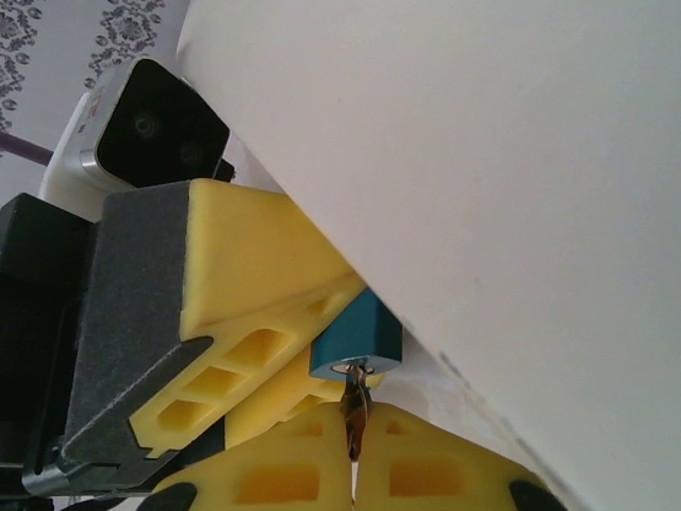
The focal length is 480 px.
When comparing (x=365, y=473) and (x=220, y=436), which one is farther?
(x=220, y=436)

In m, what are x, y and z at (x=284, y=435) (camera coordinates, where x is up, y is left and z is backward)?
(-0.029, 0.009, -0.077)

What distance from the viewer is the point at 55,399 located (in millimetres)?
111

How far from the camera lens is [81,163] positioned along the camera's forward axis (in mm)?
146

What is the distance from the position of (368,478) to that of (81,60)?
71.3cm

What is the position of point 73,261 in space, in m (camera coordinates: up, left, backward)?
(-0.001, 0.069, -0.125)

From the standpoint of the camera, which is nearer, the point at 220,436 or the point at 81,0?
the point at 220,436

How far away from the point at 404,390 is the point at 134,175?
11.2 cm

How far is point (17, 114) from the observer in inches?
23.22

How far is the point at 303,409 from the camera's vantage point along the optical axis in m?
0.116

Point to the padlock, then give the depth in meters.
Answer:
(356, 331), 0.097 meters

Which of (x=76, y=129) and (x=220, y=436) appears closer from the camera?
(x=220, y=436)

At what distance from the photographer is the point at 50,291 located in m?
0.119

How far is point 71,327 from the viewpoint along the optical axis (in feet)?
0.390

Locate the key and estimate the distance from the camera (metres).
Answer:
(352, 420), 0.083 metres

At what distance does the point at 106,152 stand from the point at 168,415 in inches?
3.39

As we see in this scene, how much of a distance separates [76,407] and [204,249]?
39mm

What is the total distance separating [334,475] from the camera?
0.066 metres

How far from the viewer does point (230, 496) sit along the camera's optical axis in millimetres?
62
